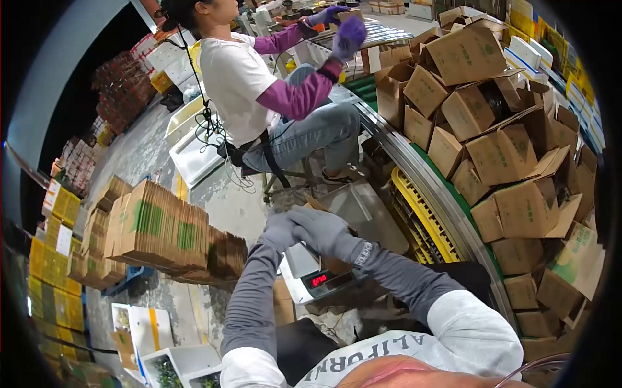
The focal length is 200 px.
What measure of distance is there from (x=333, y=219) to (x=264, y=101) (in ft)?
1.152

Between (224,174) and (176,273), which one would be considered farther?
(224,174)

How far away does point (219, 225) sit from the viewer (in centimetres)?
105.8

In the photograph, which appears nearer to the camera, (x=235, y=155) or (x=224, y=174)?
(x=235, y=155)

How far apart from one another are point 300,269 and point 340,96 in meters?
0.654

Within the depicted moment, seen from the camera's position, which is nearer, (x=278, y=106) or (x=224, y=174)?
(x=278, y=106)

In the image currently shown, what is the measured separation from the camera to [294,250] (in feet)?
2.227

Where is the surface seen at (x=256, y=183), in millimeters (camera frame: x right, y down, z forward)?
(-280, -92, 1094)

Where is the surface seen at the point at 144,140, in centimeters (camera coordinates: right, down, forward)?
(-232.2, -84.1, 206.3)

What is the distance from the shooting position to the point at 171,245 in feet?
1.565

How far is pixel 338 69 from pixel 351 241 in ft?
1.504

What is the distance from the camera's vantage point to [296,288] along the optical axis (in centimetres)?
70.0

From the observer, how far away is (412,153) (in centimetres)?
52.6

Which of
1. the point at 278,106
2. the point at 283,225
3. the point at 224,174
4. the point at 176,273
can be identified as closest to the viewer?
the point at 283,225

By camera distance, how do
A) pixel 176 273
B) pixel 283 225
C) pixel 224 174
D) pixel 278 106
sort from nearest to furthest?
pixel 283 225 → pixel 278 106 → pixel 176 273 → pixel 224 174

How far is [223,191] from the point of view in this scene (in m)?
1.151

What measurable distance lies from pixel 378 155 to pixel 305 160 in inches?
15.27

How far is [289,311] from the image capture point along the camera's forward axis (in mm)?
745

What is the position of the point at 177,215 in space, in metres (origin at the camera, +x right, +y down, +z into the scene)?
(-0.409, 0.050, 0.535)

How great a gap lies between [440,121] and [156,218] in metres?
0.801

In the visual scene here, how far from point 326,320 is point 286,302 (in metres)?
0.187

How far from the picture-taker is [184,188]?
4.203 feet

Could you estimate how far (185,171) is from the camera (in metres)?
1.216
